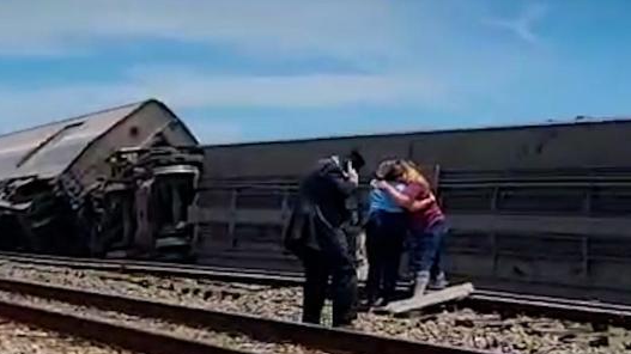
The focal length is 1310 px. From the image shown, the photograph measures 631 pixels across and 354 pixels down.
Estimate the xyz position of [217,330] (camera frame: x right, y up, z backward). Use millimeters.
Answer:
(-835, -1311, -11078)

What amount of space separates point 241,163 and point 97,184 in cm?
408

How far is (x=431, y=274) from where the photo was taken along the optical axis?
13.5 meters

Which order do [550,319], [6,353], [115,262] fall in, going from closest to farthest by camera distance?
1. [6,353]
2. [550,319]
3. [115,262]

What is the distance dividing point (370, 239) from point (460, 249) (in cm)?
326

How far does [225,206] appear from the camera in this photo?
20.8m

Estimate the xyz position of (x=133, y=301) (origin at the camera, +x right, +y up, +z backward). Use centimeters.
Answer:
(-181, -124, -1287)

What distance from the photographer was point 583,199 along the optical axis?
45.7 feet

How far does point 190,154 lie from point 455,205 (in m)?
7.64

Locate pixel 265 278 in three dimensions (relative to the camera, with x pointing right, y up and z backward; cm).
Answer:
(-61, -123, -1591)

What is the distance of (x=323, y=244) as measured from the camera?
421 inches

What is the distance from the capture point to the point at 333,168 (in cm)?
1072

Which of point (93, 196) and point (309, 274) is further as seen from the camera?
point (93, 196)

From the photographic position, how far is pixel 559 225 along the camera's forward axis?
13970 mm

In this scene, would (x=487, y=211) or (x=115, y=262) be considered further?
(x=115, y=262)

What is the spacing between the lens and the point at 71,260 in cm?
2220

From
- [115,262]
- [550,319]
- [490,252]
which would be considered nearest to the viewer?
[550,319]

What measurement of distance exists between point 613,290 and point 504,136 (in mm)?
2636

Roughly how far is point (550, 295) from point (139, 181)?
10383 millimetres

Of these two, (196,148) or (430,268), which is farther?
(196,148)

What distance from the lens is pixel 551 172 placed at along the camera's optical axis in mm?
14397

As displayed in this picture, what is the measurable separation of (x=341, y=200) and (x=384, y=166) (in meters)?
2.03

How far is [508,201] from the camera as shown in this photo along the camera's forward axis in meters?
15.0
